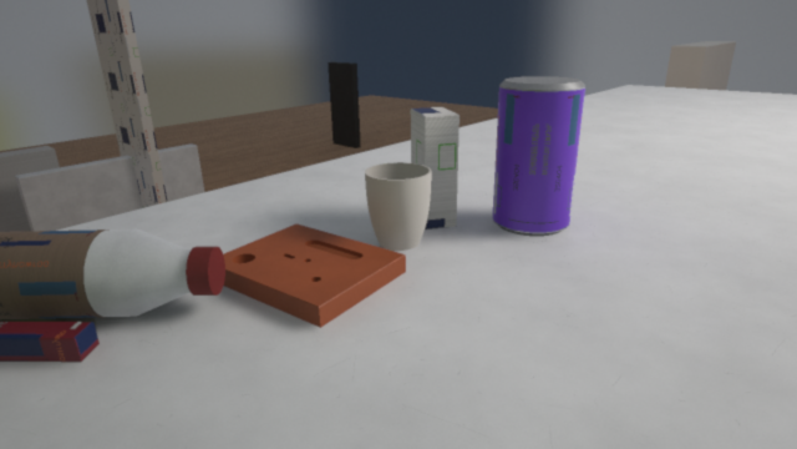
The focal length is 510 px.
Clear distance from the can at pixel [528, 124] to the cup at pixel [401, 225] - 62 mm
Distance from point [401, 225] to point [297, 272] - 90 mm
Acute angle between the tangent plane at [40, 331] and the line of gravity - 89°
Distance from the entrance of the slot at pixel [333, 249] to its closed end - 4 mm
